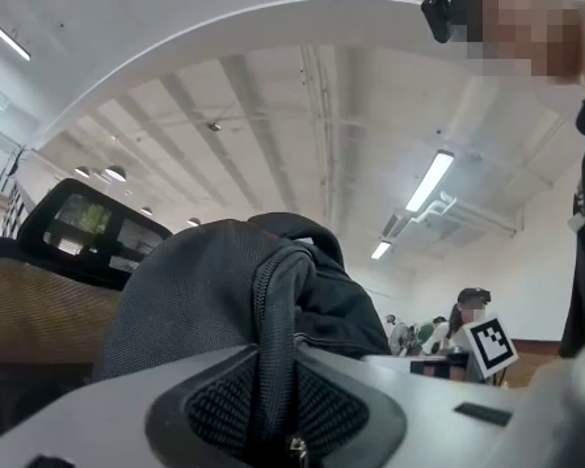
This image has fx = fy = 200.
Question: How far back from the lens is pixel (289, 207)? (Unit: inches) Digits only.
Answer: 230.9

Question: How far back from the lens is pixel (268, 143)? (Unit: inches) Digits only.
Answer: 144.8

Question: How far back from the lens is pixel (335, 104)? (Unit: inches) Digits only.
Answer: 87.7

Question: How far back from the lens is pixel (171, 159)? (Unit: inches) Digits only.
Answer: 194.0

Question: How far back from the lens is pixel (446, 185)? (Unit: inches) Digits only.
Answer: 95.4

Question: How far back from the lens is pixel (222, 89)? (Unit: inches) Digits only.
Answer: 108.8

